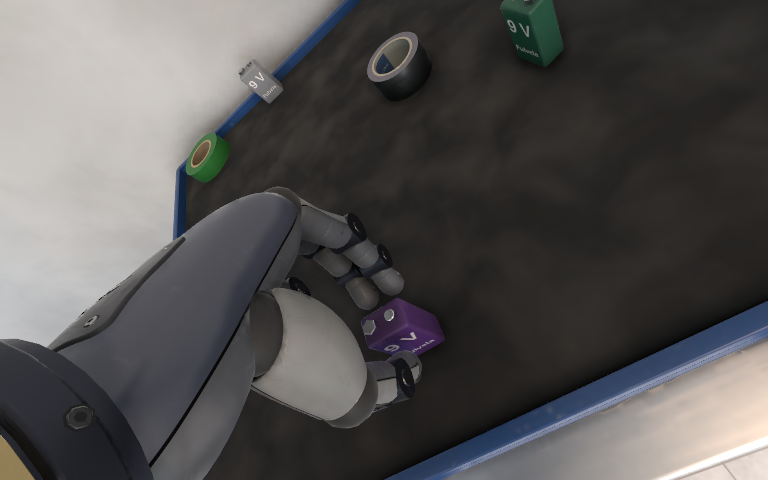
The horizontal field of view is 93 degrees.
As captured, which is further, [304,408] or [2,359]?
[304,408]

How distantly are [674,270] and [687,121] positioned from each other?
0.257 feet

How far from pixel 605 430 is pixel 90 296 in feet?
2.698

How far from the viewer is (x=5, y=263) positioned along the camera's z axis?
57.3 cm

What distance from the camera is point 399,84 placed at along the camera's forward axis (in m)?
0.298

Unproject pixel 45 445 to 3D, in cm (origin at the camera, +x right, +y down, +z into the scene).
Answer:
(-4.5, 2.7, 4.9)

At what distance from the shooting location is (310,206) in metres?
0.150

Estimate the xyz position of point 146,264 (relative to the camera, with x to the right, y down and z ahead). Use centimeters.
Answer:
(-6.4, 0.7, 9.9)

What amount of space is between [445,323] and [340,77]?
0.288 metres

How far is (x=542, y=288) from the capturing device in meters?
0.192

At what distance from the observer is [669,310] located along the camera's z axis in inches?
6.26

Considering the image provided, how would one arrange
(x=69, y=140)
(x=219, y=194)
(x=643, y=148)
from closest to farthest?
(x=643, y=148) < (x=219, y=194) < (x=69, y=140)

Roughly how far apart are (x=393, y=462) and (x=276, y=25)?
46.8cm

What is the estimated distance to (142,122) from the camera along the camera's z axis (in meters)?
0.477

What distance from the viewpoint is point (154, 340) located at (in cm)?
7.2

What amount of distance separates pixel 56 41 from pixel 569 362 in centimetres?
55.3

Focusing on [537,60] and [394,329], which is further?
[537,60]

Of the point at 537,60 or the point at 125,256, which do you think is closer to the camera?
the point at 537,60

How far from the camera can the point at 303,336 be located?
0.097m

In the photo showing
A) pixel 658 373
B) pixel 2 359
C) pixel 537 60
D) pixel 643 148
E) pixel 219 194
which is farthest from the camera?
pixel 219 194

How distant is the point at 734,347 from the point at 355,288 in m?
0.168

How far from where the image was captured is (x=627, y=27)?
0.725ft

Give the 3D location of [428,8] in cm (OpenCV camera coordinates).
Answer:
(4.1, -21.5, 34.2)
